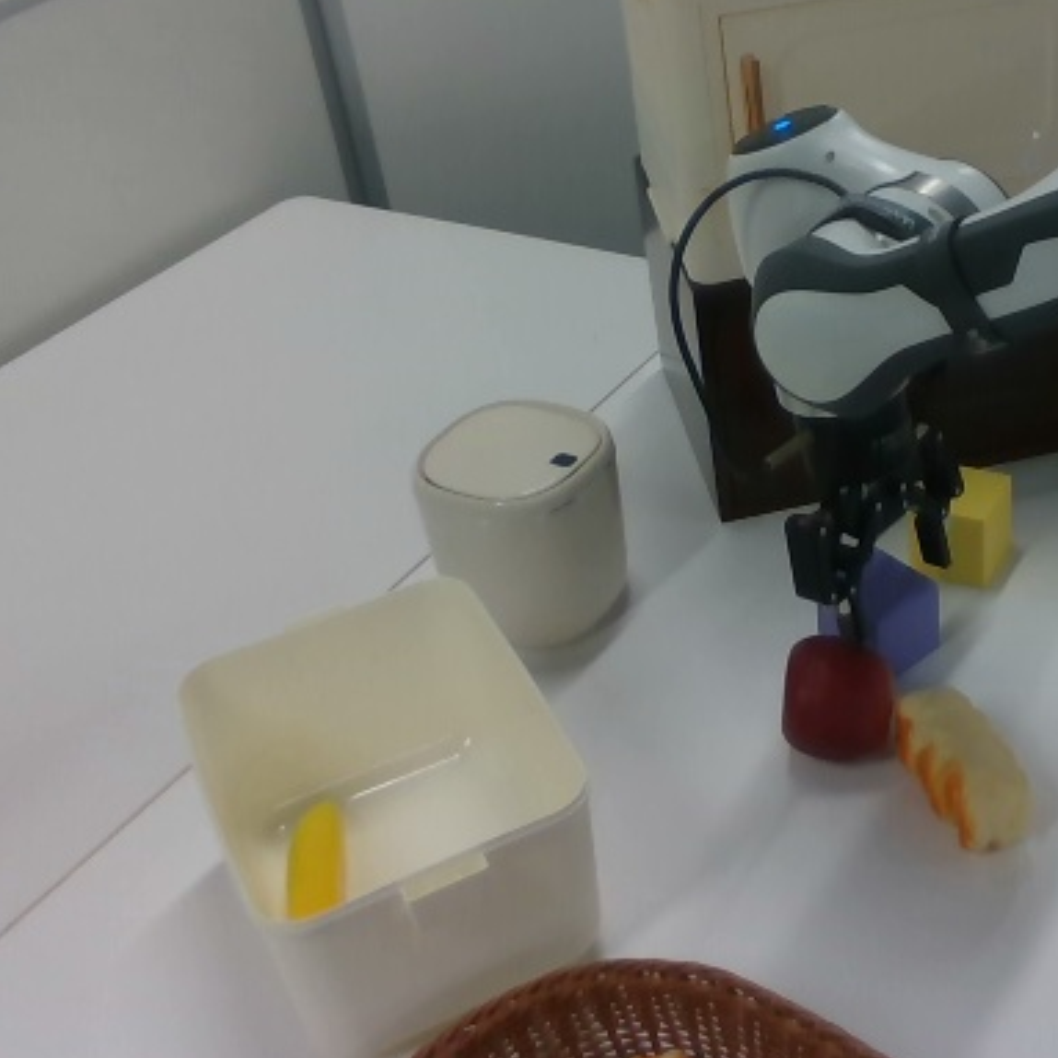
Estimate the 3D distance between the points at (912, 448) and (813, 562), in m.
0.10
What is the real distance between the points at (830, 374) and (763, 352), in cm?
4.2
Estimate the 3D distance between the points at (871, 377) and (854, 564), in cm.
23.9
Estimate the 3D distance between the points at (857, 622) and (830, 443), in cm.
13.1
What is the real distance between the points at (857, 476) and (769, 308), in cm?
20.4
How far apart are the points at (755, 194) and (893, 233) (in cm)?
11.0
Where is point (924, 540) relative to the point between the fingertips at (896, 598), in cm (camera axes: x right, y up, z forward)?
2.1, 3.8, 2.0
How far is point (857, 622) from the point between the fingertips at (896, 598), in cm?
5.3
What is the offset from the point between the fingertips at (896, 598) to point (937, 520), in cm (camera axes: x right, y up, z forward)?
2.9, 5.2, 0.7
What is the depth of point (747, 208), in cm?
98.1
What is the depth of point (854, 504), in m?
1.08
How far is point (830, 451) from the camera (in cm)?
105.3
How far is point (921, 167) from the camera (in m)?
0.95
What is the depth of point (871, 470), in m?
1.06
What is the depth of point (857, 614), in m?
1.10
